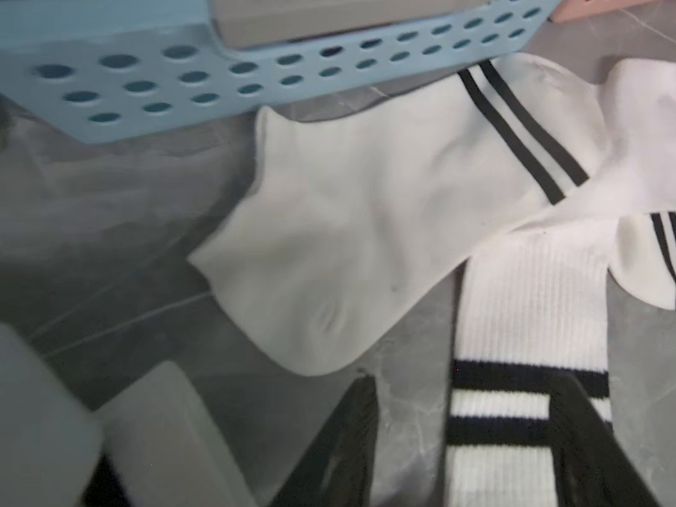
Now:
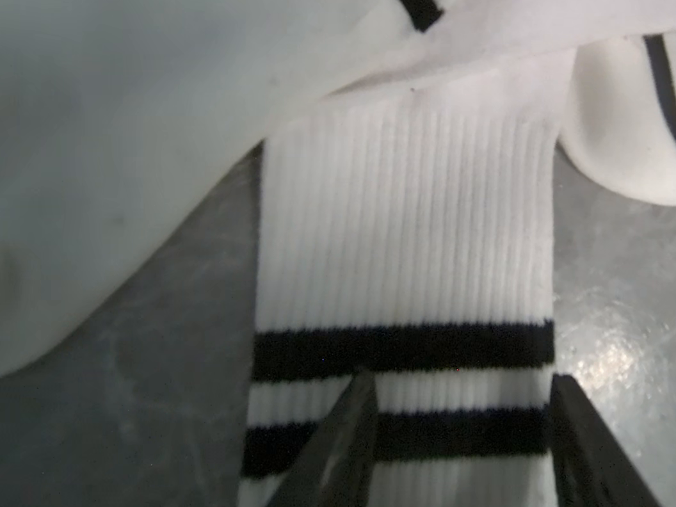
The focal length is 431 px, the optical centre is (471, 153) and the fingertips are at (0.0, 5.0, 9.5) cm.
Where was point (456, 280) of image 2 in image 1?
[557, 341]
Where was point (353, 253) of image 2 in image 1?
[505, 321]
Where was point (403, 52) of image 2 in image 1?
[543, 214]
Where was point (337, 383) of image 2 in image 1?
[497, 395]
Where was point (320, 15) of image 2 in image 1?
[501, 191]
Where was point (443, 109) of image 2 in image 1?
[551, 243]
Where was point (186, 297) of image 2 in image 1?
[417, 338]
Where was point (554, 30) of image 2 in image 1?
[610, 208]
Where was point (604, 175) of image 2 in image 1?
[632, 288]
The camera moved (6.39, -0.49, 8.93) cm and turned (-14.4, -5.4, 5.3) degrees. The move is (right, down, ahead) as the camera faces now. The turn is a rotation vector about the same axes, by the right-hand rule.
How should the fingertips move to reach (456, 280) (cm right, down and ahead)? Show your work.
In image 1: (557, 341)
Lens distortion: small
Without the rotation = (557, 341) rotated by (14.4, 5.4, -5.3) degrees = (604, 216)
Parallax in x = 604 - 456 = 148 px
Pixels from centre = 604 - 471 = 133 px
Depth = (focal length * move right - pixels from centre * move ahead) / parallax = (431 * 6.39 - 133 * 8.93) / 148 = (2754.09 - 1187.69) / 148 = 1566.4 / 148 = 10.6 cm
Right of the camera: about -0.4 cm
Down from the camera: about 2.9 cm
Offset = (right, down, depth) - fingertips = (-0.4, 2.9, 10.6) - (0.0, 5.0, 9.5) = (-0.4, -2.1, 1.1) cm
Would closing now pinch that exact spot? no
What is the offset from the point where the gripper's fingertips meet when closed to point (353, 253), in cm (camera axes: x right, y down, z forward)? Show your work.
In image 1: (505, 321)
Lens distortion: small
Without the rotation = (505, 321) rotated by (14.4, 5.4, -5.3) degrees = (553, 201)
Parallax in x = 553 - 353 = 200 px
Pixels from centre = 553 - 471 = 82 px
Depth = (focal length * move right - pixels from centre * move ahead) / parallax = (431 * 6.39 - 82 * 8.93) / 200 = (2754.09 - 732.26) / 200 = 2021.83 / 200 = 10.1 cm
Right of the camera = (x - centre x) * depth / focal length = (353 - 471) * 10.1 / 431 = -2.8 cm
Down from the camera = (y - centre y) * depth / focal length = (253 - 153) * 10.1 / 431 = 2.3 cm
Offset = (right, down, depth) - fingertips = (-2.8, 2.3, 10.1) - (0.0, 5.0, 9.5) = (-2.8, -2.7, 0.6) cm
Would closing now pinch that exact spot? no
